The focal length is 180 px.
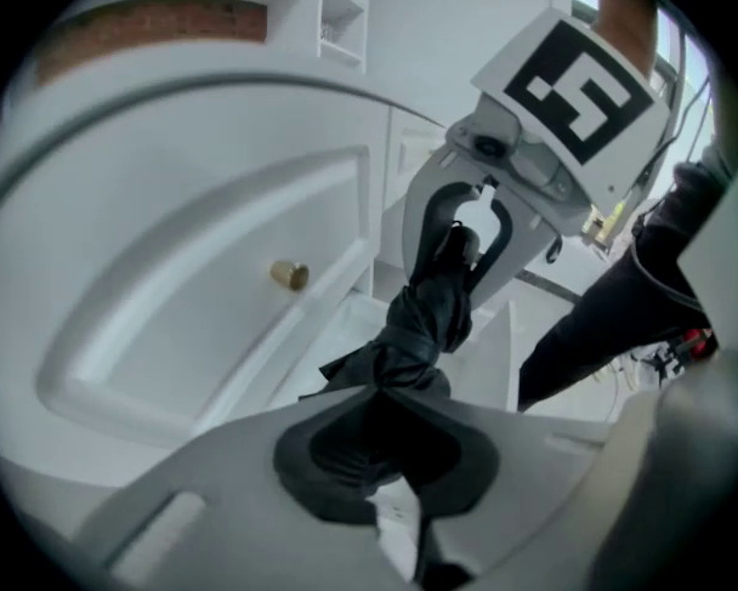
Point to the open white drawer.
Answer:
(500,352)

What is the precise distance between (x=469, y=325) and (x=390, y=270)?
0.941 m

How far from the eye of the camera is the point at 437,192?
11.8 centimetres

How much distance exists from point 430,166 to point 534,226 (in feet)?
0.266

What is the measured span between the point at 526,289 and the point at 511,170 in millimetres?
1305

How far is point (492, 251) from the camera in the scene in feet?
0.389

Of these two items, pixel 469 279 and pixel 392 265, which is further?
pixel 392 265

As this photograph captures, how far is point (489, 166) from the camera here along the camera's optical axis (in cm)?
8.6

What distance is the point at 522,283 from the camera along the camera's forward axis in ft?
3.297

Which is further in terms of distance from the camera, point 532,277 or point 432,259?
point 532,277

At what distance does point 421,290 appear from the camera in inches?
5.77

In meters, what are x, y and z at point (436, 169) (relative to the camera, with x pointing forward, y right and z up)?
(0.111, 0.047, 0.089)

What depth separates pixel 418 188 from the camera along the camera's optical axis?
126 mm

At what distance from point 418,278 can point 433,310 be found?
35mm

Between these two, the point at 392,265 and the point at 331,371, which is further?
the point at 392,265

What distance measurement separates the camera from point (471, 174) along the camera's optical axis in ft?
0.318

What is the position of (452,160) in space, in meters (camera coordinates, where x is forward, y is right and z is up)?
(0.101, 0.055, 0.090)

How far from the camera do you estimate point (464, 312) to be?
13.4cm
